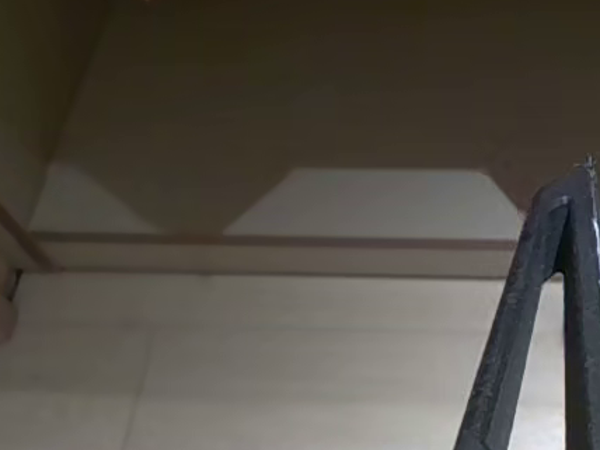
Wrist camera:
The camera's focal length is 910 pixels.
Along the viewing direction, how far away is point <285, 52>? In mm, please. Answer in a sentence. From the lens, point <285, 52> is about 951 millimeters away.
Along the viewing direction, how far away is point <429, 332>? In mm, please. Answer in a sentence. From the lens, point <429, 332> is about 839 millimeters away.
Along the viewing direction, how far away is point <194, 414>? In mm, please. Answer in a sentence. From the lens, point <194, 414> is about 853 millimeters away.
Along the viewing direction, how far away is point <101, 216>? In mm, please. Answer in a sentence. From the lens, point <101, 216> is about 894 millimeters away.
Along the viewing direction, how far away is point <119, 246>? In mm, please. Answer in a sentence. From the lens, point <119, 246> is about 894 millimeters away.
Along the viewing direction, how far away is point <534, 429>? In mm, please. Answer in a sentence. From the lens, point <534, 429> is about 770 millimeters away.
